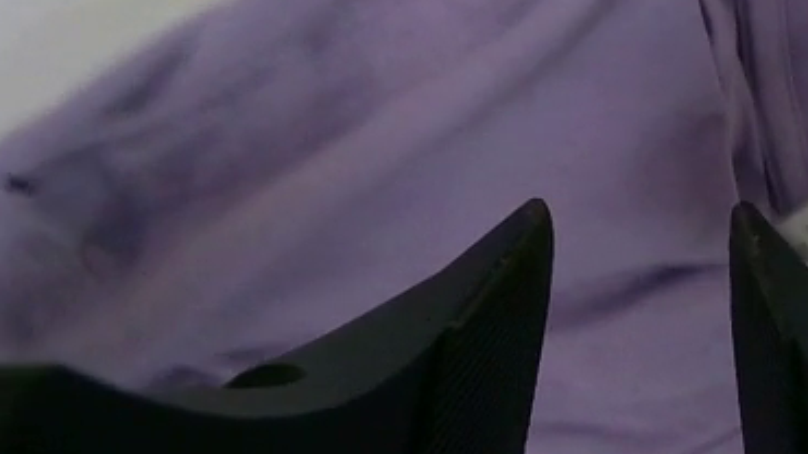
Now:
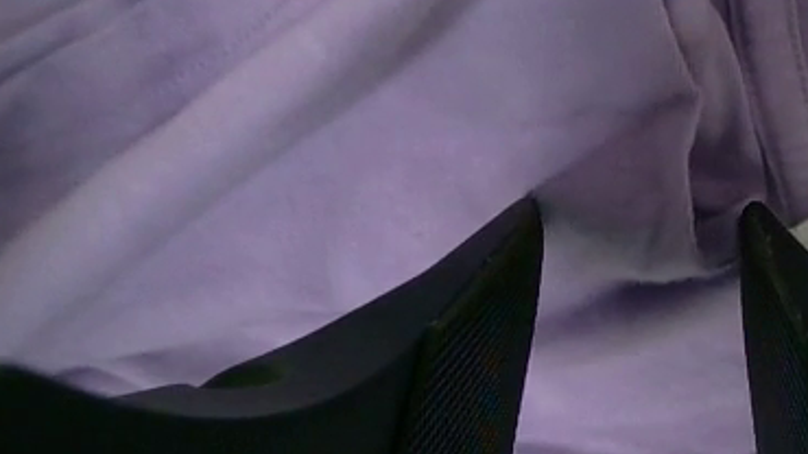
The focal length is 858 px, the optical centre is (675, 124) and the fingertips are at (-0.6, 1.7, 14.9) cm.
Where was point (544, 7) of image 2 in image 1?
[626, 51]
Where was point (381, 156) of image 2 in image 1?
[490, 167]
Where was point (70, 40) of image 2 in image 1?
[258, 86]
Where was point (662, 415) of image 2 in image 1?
[678, 390]
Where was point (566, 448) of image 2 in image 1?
[596, 425]
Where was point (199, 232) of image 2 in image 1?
[332, 234]
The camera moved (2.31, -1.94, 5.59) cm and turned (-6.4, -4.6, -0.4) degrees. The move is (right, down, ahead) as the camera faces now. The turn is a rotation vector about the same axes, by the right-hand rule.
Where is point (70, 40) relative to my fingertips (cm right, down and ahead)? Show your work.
Match in image 1: (258, 86)
Lens distortion: small
Without the rotation = (258, 86) rotated by (6.4, 4.6, 0.4) degrees = (337, -11)
Parallax in x = 337 − 70 = 267 px
Pixels from centre = 337 − 675 = -338 px
Depth = (focal length × move right − pixels from centre × move ahead) ÷ parallax = (858 × 2.31 − (-338) × 5.59) ÷ 267 = (1981.98 − (-1889.42)) ÷ 267 = 3871.4 ÷ 267 = 14.5 cm
Right of the camera ≈ -10.4 cm
Down from the camera ≈ -1.4 cm
Offset = (right, down, depth) − fingertips = (-10.4, -1.4, 14.5) − (-0.6, 1.7, 14.9) = (-9.8, -3.1, -0.4) cm
Between the fingers? no
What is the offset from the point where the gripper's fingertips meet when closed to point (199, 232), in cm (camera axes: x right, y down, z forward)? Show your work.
Match in image 1: (332, 234)
Lens distortion: small
Without the rotation = (332, 234) rotated by (6.4, 4.6, 0.4) degrees = (412, 134)
Parallax in x = 412 − 199 = 213 px
Pixels from centre = 412 − 675 = -263 px
Depth = (focal length × move right − pixels from centre × move ahead) ÷ parallax = (858 × 2.31 − (-263) × 5.59) ÷ 213 = (1981.98 − (-1470.17)) ÷ 213 = 3452.15 ÷ 213 = 16.2 cm
Right of the camera = (x − centre x) × depth ÷ focal length = (199 − 675) × 16.2 ÷ 858 = -9.0 cm
Down from the camera = (y − centre y) × depth ÷ focal length = (232 − 124) × 16.2 ÷ 858 = 2.0 cm
Offset = (right, down, depth) − fingertips = (-9.0, 2.0, 16.2) − (-0.6, 1.7, 14.9) = (-8.4, 0.3, 1.3) cm
Between the fingers? no
